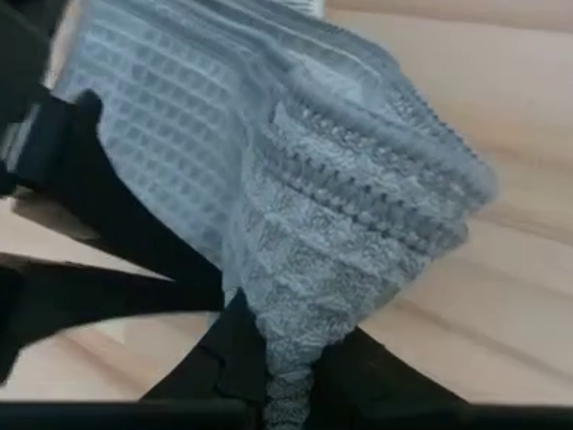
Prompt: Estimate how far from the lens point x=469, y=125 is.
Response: 15.6 centimeters.

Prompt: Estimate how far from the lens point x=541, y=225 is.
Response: 14.9 centimeters.

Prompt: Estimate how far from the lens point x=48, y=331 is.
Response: 11.0 centimeters.

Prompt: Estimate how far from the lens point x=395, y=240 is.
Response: 8.1 centimeters.

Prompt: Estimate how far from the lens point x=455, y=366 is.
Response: 16.0 centimeters.

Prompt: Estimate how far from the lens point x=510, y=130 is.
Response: 15.1 centimeters.

